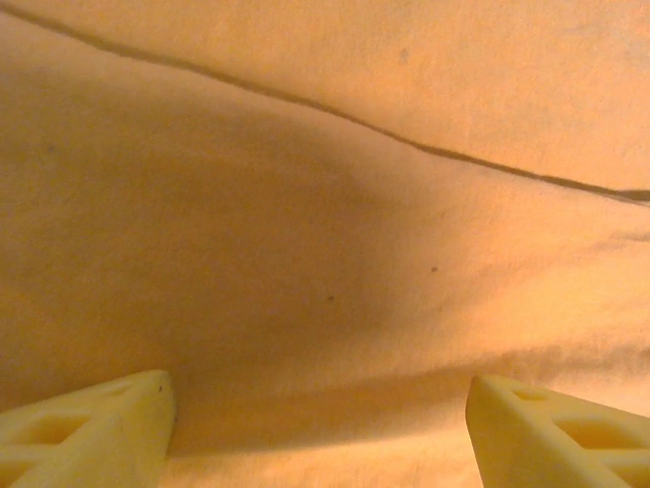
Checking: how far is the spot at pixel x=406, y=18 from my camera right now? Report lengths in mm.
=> Approx. 112 mm
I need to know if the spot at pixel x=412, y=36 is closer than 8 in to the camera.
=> Yes
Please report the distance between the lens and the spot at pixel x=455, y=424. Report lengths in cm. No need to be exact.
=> Approx. 12 cm
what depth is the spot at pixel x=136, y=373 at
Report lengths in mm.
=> Approx. 89 mm
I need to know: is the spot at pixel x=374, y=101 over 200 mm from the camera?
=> No
